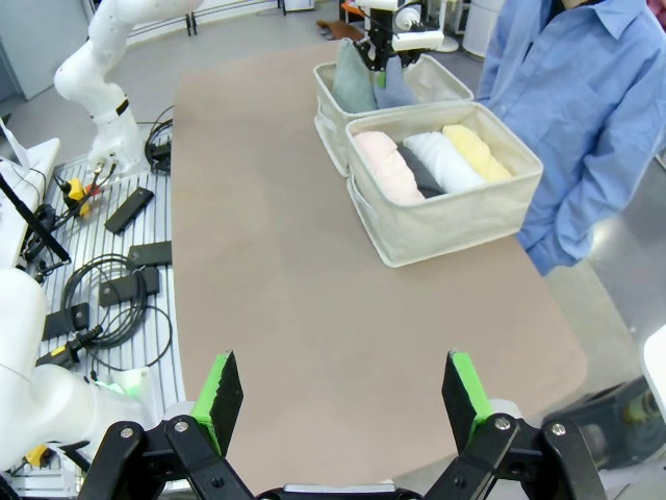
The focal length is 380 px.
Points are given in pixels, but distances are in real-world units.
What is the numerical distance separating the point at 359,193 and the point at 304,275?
0.540 ft

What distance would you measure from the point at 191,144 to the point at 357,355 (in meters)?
0.616

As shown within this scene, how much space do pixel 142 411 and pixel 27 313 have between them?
0.357 m

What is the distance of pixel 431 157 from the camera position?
63.9 centimetres

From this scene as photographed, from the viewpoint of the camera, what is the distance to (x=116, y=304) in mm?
735

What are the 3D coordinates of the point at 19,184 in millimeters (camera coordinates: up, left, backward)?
(232, 983, -870)

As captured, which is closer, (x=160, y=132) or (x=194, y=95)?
(x=194, y=95)

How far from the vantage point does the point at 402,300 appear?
573 mm

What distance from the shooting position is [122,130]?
0.916 metres

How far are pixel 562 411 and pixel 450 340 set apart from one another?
1.123 m

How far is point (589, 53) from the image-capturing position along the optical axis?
474 millimetres

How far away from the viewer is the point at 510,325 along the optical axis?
540 mm

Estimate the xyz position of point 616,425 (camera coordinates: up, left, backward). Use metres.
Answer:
(-0.517, -0.880, -0.859)

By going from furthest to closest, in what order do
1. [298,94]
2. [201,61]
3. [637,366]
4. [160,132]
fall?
[201,61]
[637,366]
[160,132]
[298,94]

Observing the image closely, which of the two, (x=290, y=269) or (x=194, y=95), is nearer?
(x=290, y=269)

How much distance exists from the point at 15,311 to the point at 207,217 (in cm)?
42.0

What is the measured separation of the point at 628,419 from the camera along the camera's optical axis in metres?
0.827

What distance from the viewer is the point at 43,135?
2546 mm

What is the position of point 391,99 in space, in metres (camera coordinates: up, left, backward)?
(0.294, -0.106, -0.652)

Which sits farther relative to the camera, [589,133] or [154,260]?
[154,260]

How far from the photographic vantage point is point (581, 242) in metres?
0.690

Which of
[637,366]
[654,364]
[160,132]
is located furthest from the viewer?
[637,366]

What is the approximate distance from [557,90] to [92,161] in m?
1.172
